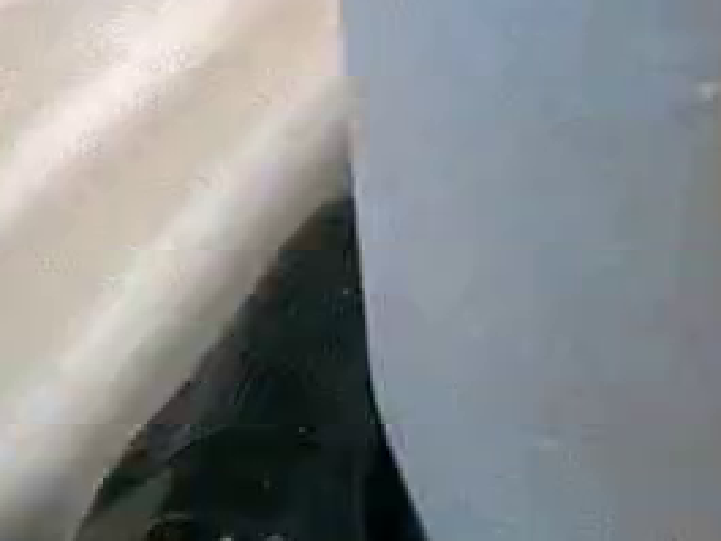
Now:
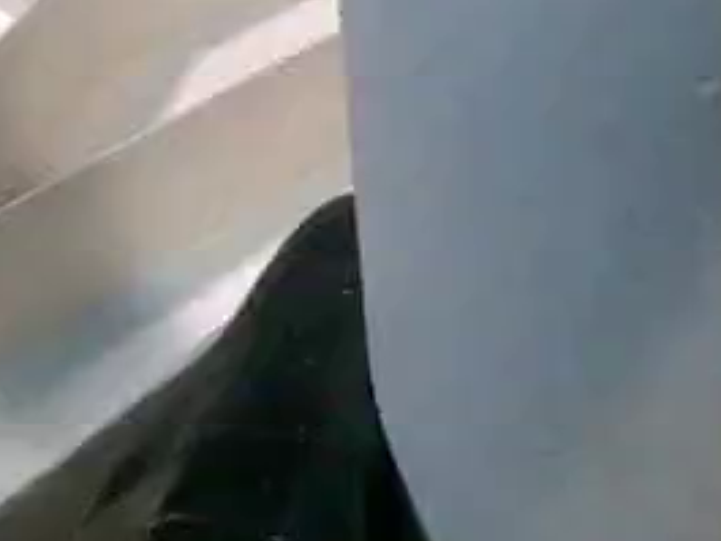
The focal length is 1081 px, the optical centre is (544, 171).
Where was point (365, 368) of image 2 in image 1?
on the gripper
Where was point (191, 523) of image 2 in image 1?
on the gripper
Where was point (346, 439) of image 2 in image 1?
on the gripper
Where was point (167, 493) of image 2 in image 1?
on the gripper
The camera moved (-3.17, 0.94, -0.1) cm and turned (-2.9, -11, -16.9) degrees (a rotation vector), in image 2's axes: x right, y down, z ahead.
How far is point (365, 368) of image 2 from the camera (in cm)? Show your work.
Match in image 1: it moves with the camera, so can't triangulate
Estimated depth ≈ 7.3 cm
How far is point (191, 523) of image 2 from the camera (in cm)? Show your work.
Match in image 1: it moves with the camera, so can't triangulate
Estimated depth ≈ 6.0 cm
